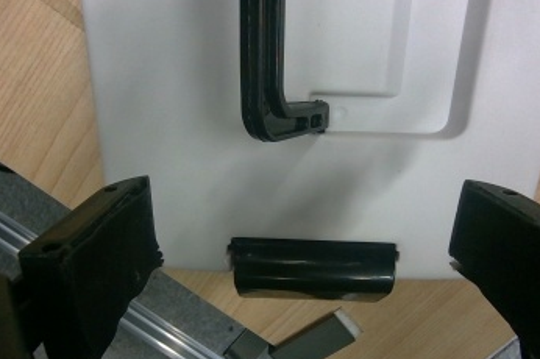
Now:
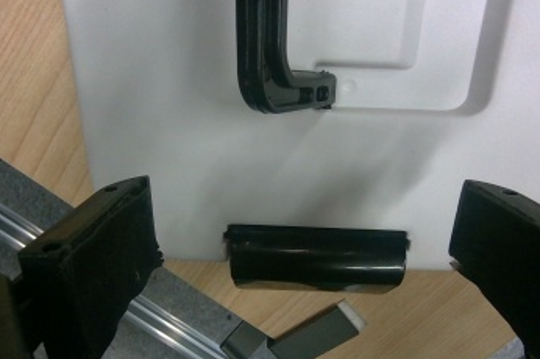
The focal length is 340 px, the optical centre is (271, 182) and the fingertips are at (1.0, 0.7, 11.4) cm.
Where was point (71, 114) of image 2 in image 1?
[88, 136]
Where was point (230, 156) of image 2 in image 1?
[233, 176]
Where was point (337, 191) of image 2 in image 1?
[331, 207]
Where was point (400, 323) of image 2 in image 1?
[394, 331]
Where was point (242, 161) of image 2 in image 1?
[245, 180]
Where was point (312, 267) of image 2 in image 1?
[310, 277]
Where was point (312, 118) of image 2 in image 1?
[308, 141]
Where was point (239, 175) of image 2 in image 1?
[242, 193]
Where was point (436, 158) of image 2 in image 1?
[421, 177]
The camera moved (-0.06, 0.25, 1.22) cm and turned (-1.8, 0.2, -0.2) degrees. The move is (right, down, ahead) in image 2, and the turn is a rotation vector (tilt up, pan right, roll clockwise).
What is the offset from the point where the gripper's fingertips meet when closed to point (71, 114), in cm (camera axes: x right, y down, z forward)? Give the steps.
Same point in image 1: (88, 136)
Lens distortion: small
Corrected for the turn = (88, 136) rotated by (1.8, -0.2, 0.2) degrees = (86, 124)
Shift in x = 86 − 71 = 15 px
Pixels from centre = 86 − 271 = -185 px
Depth = (focal length × move right − pixels from centre × move ahead) ÷ shift = (340 × (-0.06) − (-185) × 1.22) ÷ 15 = (-20.4 − (-225.7)) ÷ 15 = 205.3 ÷ 15 = 13.7 cm
Right of the camera ≈ -8.2 cm
Down from the camera ≈ -2.8 cm
From the fingertips = (right, down, depth) − fingertips = (-8.2, -2.8, 13.7) − (1.0, 0.7, 11.4) = (-9.2, -3.5, 2.3) cm
Between the fingers? no
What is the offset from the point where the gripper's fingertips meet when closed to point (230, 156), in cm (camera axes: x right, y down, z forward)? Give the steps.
Same point in image 1: (233, 176)
Lens distortion: small
Corrected for the turn = (233, 176) rotated by (1.8, -0.2, 0.2) degrees = (232, 165)
Shift in y = 165 − 156 = 9 px, too small to triangulate
Estimated depth ≈ 12.2 cm
Right of the camera = (x − centre x) × depth ÷ focal length = (230 − 271) × 12.2 ÷ 340 = -1.5 cm
Down from the camera = (y − centre y) × depth ÷ focal length = (156 − 182) × 12.2 ÷ 340 = -0.9 cm
From the fingertips = (right, down, depth) − fingertips = (-1.5, -0.9, 12.2) − (1.0, 0.7, 11.4) = (-2.5, -1.6, 0.8) cm
Between the fingers? maybe
